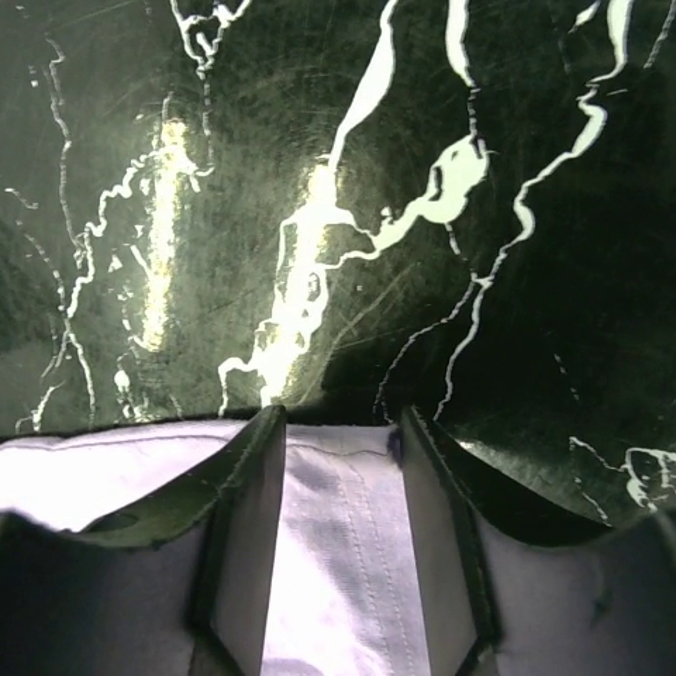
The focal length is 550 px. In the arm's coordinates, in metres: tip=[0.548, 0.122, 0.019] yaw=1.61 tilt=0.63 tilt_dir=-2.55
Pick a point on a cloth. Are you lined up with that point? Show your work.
Cloth: at (344, 618)
Going straight down, the gripper lands at: (353, 402)
Error right in the picture ≈ -0.002 m
Error up in the picture ≈ -0.077 m
Picture right, in the arm's axes = (cos(yaw), sin(yaw)) = (cos(1.61), sin(1.61)) = (-0.039, 0.999)
Picture up, in the arm's axes = (-sin(yaw), cos(yaw)) = (-0.999, -0.039)
Move = error right × picture right + error up × picture up = -0.002 × (-0.039, 0.999) + (-0.077) × (-0.999, -0.039) = (0.077, 0.001) m
Target = tip + move = (0.548, 0.122) + (0.077, 0.001) = (0.625, 0.123) m
Length of the move = √(0.077² + 0.001²) = 0.077 m
Lined up (within 0.02 m)? 0.077 ≥ 0.02, so no
